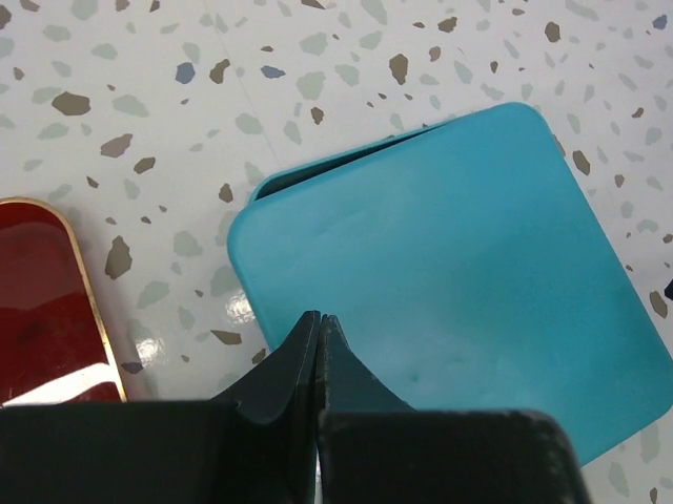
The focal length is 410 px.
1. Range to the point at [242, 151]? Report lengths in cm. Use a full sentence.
In camera coordinates, the point at [242, 151] has a depth of 26.4 cm.
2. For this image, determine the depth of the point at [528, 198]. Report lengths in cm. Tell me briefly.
The depth of the point at [528, 198] is 21.3 cm.
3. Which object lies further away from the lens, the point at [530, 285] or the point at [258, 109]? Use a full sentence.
In terms of distance to the camera, between the point at [530, 285] and the point at [258, 109] the larger belongs to the point at [258, 109].
